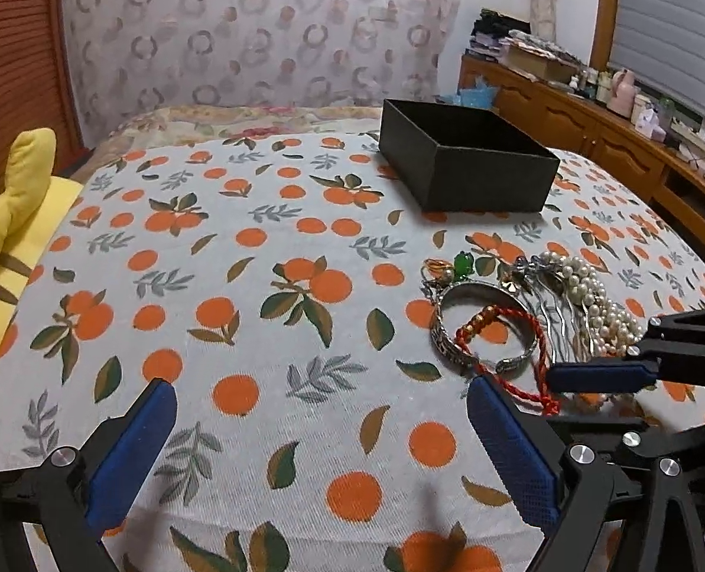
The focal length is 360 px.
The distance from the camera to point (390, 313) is 19.6 cm.
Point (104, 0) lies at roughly 113.1 cm from the camera.
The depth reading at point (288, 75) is 181.5 cm.
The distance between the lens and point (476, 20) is 179.1 cm.
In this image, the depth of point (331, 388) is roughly 15.9 cm.
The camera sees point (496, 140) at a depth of 35.1 cm.
